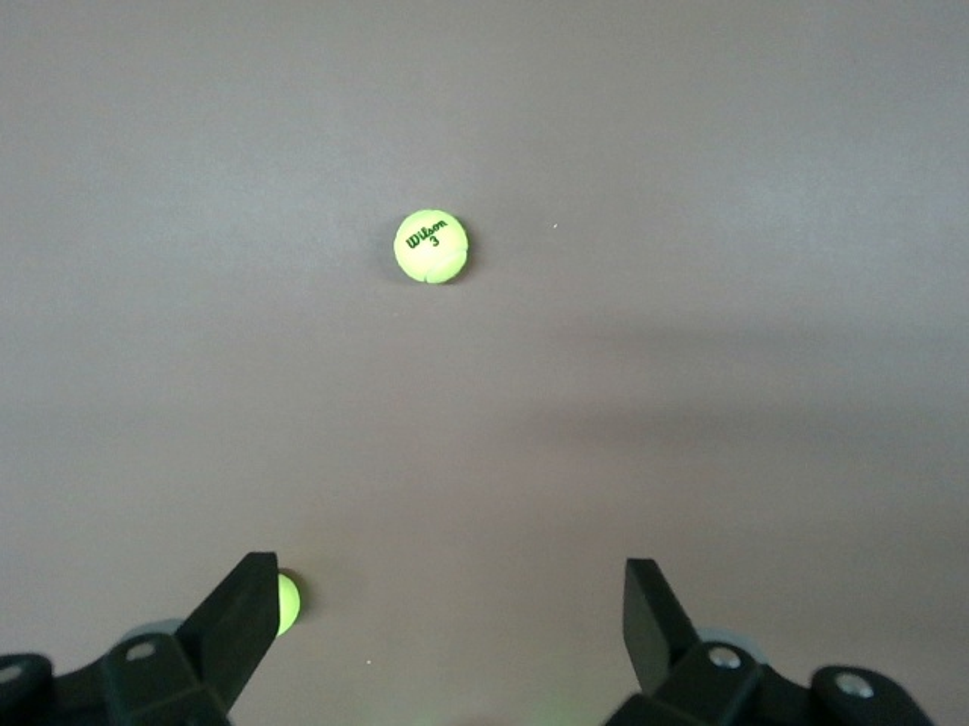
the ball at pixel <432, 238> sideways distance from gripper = left: 1.6 inches
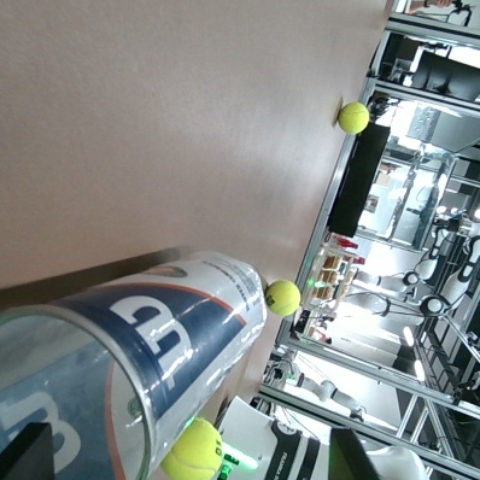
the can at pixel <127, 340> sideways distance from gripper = left: 0.9 inches
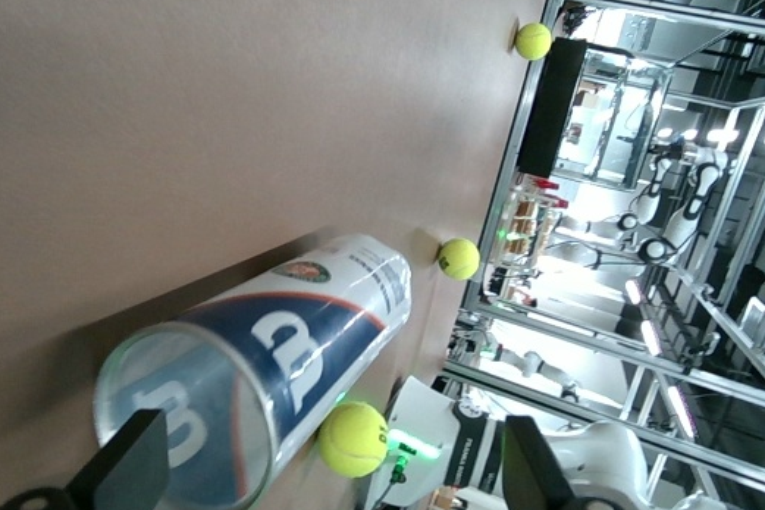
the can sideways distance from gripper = left: 1.2 inches
